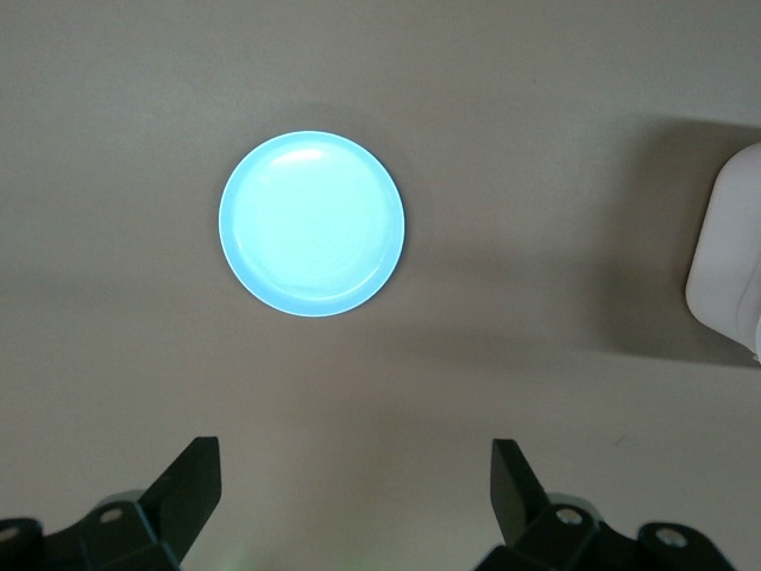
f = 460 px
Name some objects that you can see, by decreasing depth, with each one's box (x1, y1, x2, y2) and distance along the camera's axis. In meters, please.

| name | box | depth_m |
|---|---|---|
| light blue plate | [219, 132, 404, 316] | 0.473 |
| white plastic container | [686, 144, 761, 356] | 0.434 |

